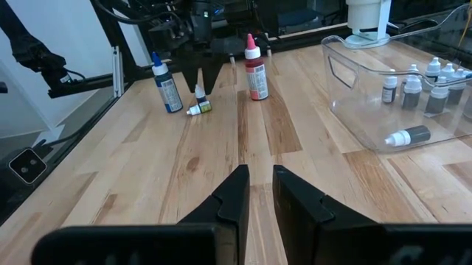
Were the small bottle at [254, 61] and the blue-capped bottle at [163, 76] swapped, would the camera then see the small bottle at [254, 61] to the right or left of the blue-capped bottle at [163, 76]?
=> Left.
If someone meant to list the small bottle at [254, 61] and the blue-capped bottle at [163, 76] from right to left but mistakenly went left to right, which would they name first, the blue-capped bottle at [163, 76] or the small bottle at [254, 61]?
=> The blue-capped bottle.
